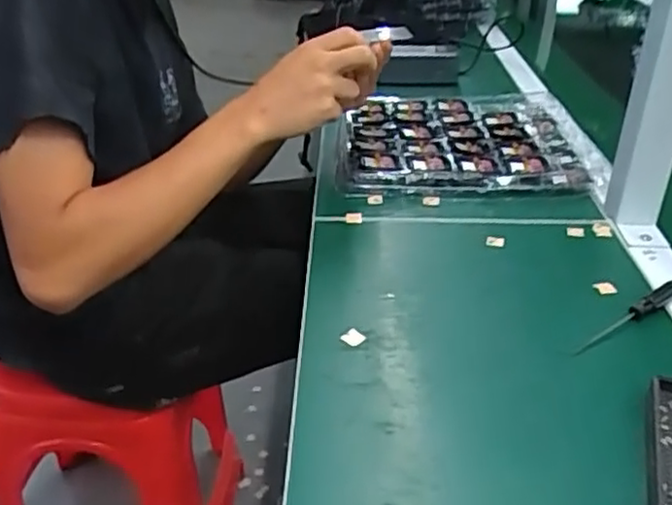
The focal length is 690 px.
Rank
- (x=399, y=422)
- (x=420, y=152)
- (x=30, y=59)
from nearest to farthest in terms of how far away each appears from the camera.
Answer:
(x=399, y=422)
(x=30, y=59)
(x=420, y=152)

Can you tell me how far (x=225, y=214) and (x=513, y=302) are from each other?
0.55 meters

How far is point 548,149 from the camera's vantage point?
80.9 centimetres

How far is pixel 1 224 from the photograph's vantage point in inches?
25.07

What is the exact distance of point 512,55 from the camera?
1.16 m

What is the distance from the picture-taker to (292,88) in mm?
677

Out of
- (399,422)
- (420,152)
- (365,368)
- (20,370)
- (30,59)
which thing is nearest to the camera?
(399,422)

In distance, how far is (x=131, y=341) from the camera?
861 millimetres

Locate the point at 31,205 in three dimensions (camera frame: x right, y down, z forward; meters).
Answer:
(-0.277, -0.043, 0.621)

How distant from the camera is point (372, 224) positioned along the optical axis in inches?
27.75

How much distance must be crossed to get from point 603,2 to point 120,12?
179.9 cm

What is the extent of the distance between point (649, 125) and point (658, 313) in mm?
189

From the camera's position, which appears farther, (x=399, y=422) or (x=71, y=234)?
(x=71, y=234)

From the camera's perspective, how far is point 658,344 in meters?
0.54

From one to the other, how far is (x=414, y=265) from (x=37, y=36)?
389 millimetres

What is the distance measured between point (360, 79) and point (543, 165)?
0.23 m

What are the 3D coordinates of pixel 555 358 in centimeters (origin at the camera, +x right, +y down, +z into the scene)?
(16.3, 7.9, 51.3)

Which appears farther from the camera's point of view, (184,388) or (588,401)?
(184,388)

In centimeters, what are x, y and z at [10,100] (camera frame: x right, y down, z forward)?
(-28.8, -13.4, 60.2)

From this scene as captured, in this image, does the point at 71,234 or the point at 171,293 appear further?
the point at 171,293

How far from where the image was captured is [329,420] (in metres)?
0.48

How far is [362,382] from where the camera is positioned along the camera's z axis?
1.635ft

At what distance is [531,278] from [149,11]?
20.83 inches
